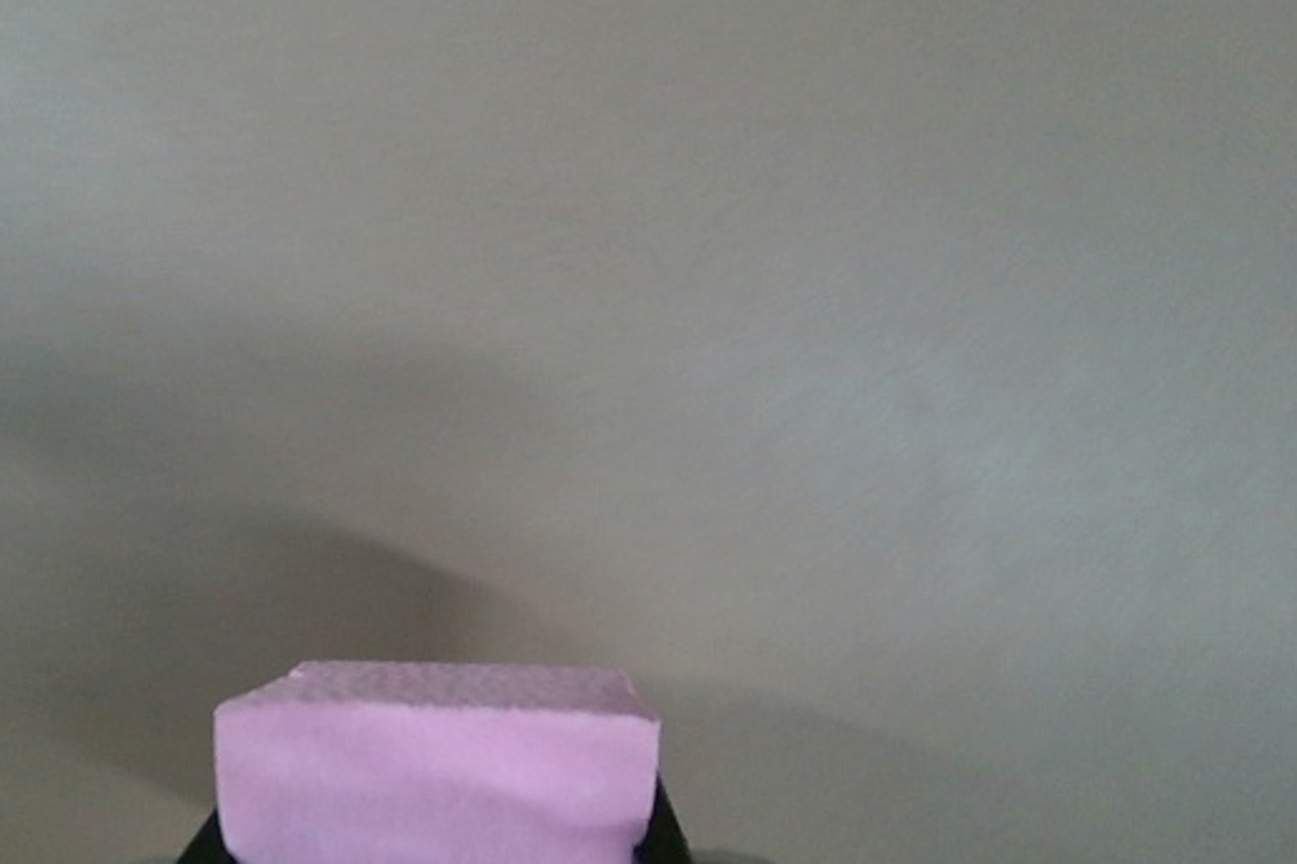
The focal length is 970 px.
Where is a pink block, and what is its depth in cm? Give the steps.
Location: (434, 825)
Edges: (229, 848), (632, 848)
Apparent size = 632 - 229 = 403 px
Real size ≈ 5.4 cm
Distance = focal length · real size / apparent size = 970 · 5.4 / 403 = 13.0 cm
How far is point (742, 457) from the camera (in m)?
0.238
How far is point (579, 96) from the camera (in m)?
0.236
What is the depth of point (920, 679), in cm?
23.8
